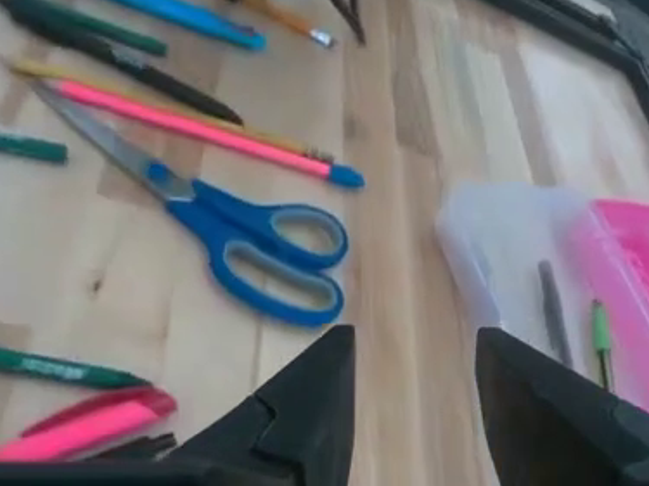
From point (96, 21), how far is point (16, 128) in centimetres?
~9.3 centimetres

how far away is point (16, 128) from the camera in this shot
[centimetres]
~28.3 centimetres

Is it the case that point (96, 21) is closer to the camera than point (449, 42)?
yes

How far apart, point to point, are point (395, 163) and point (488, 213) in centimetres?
~7.3 centimetres

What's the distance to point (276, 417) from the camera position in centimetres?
~6.9 centimetres

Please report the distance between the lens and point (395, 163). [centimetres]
~39.3 centimetres

